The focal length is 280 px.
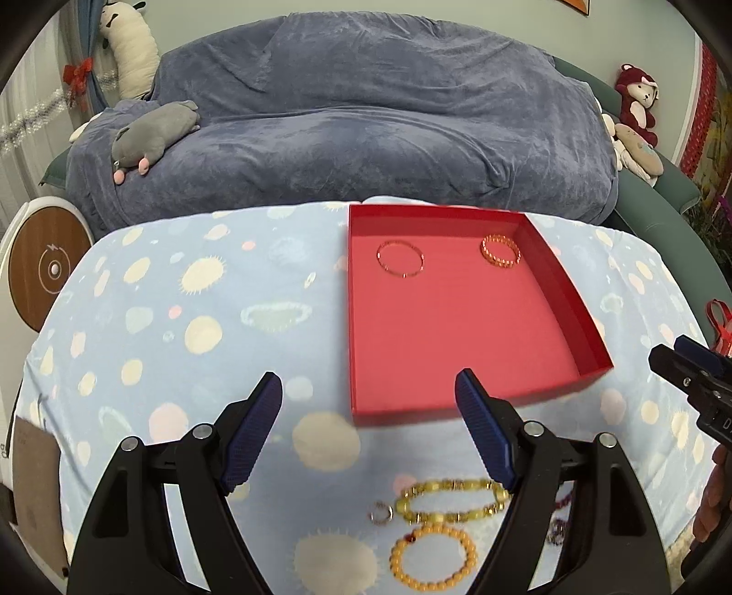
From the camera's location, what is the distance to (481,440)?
0.083m

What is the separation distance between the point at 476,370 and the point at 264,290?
233mm

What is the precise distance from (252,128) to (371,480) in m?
1.074

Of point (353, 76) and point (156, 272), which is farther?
point (353, 76)

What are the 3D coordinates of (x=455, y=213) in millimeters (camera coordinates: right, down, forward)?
(112, -105, 333)

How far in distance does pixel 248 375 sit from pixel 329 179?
65.0cm

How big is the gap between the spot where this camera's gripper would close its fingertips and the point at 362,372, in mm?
112

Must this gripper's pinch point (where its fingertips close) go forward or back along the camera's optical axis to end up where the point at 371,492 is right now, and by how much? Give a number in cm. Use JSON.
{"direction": "forward", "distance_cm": 4.3}

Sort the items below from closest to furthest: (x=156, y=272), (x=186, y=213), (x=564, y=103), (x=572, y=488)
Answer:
(x=572, y=488) < (x=156, y=272) < (x=186, y=213) < (x=564, y=103)

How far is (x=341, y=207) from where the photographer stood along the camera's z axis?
391 mm

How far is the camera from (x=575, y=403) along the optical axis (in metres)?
0.210

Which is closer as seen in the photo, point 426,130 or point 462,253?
point 462,253

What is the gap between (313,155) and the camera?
71.2 centimetres

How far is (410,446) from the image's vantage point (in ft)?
0.648

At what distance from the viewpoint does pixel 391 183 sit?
767 millimetres

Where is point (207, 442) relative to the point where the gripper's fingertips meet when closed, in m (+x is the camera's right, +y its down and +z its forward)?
(-0.046, 0.007, -0.066)

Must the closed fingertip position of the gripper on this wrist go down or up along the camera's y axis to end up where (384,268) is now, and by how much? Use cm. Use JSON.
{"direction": "up", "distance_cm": 6.8}

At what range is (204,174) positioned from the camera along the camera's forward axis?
691 millimetres

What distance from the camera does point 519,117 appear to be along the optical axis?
2.836 feet

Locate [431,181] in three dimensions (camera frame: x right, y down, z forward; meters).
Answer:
(0.192, -0.342, 0.771)

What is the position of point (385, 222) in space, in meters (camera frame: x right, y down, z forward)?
(0.024, -0.093, 0.339)

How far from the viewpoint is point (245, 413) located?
0.267ft

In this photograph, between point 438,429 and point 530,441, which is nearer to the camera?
point 530,441

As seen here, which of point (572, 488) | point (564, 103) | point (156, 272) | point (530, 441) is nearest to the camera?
point (530, 441)

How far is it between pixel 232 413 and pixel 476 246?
349mm

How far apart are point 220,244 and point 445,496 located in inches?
15.23

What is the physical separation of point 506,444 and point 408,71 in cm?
124.2
